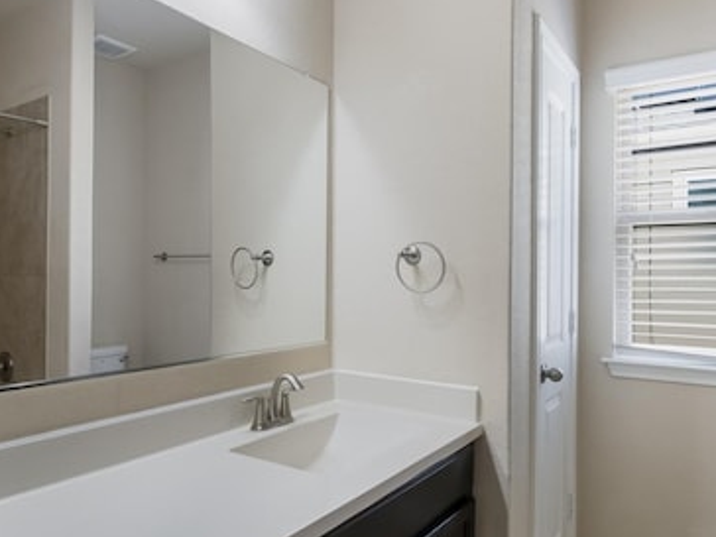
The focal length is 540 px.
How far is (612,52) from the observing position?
2299mm

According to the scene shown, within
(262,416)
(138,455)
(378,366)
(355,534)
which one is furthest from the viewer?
(378,366)

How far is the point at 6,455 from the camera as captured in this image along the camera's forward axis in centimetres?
105

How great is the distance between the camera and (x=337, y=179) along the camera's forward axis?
1.94m

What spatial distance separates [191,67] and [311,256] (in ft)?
2.30

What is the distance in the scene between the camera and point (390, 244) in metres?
1.81

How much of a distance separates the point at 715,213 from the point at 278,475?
6.31ft

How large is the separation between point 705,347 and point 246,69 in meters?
2.00

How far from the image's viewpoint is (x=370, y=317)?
6.07 ft

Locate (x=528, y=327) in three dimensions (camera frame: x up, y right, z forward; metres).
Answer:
(-0.19, 0.55, 1.72)

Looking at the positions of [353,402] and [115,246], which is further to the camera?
[353,402]

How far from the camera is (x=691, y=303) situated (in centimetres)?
214

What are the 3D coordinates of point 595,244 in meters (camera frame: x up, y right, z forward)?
(0.10, 1.02, 2.32)

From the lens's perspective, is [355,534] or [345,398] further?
[345,398]

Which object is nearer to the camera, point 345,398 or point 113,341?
point 113,341

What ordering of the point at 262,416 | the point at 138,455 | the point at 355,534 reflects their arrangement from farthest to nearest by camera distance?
the point at 262,416, the point at 138,455, the point at 355,534

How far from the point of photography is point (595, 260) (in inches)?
91.4

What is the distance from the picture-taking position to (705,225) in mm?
2121

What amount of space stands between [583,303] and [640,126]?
77 centimetres

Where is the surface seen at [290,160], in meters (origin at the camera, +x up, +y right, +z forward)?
(0.37, -0.23, 1.88)

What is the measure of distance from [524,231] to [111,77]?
47.6 inches

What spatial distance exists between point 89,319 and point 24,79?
1.73 feet

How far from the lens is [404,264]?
1.78 metres
